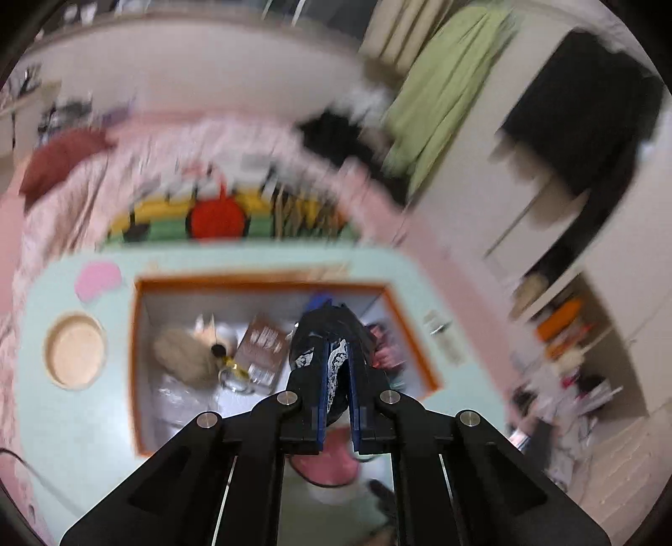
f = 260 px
Question: What's the z-distance of the spot at pixel (340, 114) from the camera? I need it in inches. Number only.
Answer: 41.8

Question: What's the z-distance of the spot at pixel (440, 419) from the camera? I need it in inches. Number only.
Answer: 2.6

Question: What's the z-distance of the spot at pixel (362, 431) from the camera? I need it in inches. Number only.
Answer: 2.6

Question: What's the z-distance of the spot at pixel (145, 297) from the camera? I need it in inches. Number only.
Answer: 6.5

Question: What's the z-distance of the spot at pixel (430, 154) from the camera? I need it in inches. Number only.
Answer: 38.9

Question: What's the z-distance of the spot at pixel (252, 117) from the camera? I need it in inches. Number only.
Answer: 41.9

Question: For this image, determine the depth of the spot at pixel (366, 68). I need it in inches. Number only.
Answer: 39.6

